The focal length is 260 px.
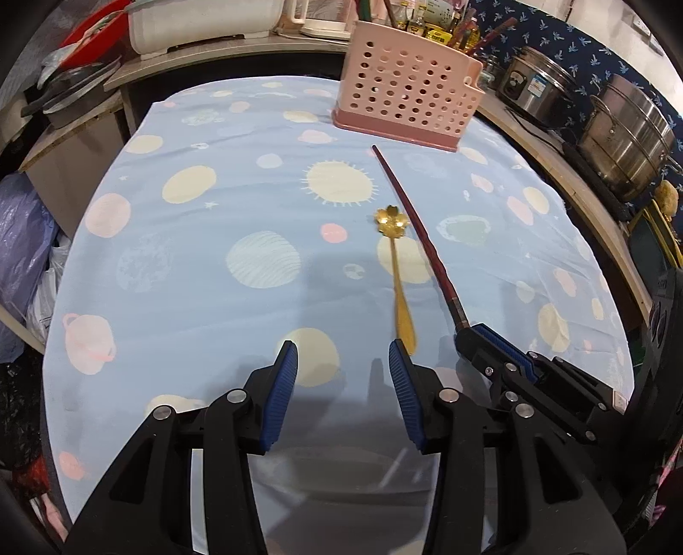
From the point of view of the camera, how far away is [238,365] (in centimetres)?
13.1

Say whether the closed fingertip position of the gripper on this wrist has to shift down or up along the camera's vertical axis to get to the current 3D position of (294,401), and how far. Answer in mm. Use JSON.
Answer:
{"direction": "down", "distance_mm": 31}

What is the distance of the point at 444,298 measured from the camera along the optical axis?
0.18 m

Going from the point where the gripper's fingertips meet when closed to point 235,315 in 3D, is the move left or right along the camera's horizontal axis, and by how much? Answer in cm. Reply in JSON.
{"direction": "left", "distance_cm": 6.3}

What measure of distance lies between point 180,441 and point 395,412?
11.2cm

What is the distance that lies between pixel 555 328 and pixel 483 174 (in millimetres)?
225

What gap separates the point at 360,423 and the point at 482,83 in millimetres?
981

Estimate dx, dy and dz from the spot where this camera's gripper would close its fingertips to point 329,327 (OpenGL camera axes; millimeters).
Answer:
(-7, 5, -24)

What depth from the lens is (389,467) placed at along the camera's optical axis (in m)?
0.12

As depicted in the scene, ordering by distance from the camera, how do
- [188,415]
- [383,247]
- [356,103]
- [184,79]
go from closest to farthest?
[188,415] → [383,247] → [356,103] → [184,79]

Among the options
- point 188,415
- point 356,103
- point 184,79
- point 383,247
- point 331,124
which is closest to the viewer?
point 188,415

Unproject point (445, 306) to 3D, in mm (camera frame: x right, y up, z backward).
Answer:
(74, -21, -178)

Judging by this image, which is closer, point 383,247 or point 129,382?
point 129,382

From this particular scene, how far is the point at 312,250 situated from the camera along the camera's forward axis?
0.18 meters

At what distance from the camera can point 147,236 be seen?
0.16 meters

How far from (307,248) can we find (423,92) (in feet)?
0.82

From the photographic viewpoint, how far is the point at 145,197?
17.7cm

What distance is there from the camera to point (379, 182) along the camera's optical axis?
24.1 centimetres

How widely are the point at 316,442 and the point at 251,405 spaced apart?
6.4cm

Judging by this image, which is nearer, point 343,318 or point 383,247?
point 343,318

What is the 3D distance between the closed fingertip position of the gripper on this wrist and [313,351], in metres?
0.02

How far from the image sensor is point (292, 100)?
12.60 inches

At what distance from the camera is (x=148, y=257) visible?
5.95 inches

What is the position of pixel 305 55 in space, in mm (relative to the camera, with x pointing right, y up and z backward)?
(-93, 560, -483)

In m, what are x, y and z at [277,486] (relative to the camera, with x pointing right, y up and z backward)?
(-0.033, -0.107, -0.100)

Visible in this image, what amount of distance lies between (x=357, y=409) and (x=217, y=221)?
160 millimetres

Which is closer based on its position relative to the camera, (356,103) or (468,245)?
(468,245)
